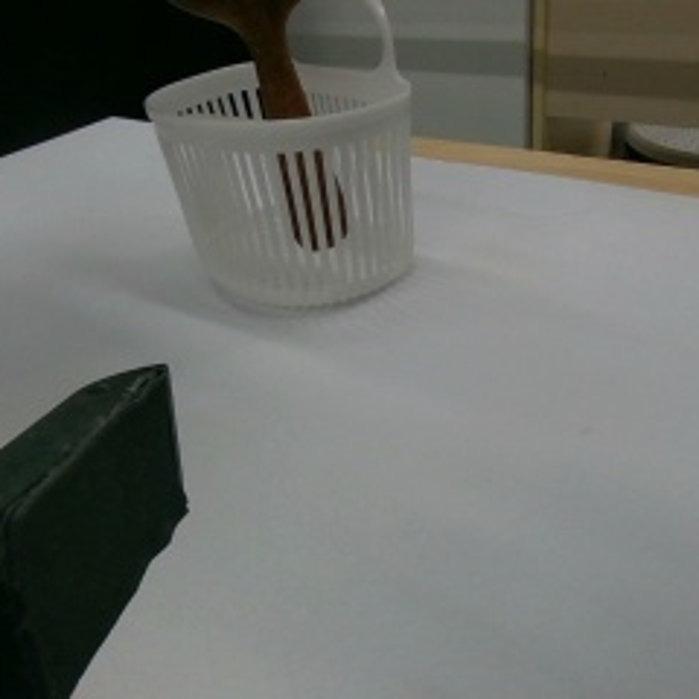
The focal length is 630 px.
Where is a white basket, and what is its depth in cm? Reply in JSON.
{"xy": [304, 240], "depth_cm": 29.3}
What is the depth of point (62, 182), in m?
0.518
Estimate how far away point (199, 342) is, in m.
0.309
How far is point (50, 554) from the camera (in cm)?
6.4
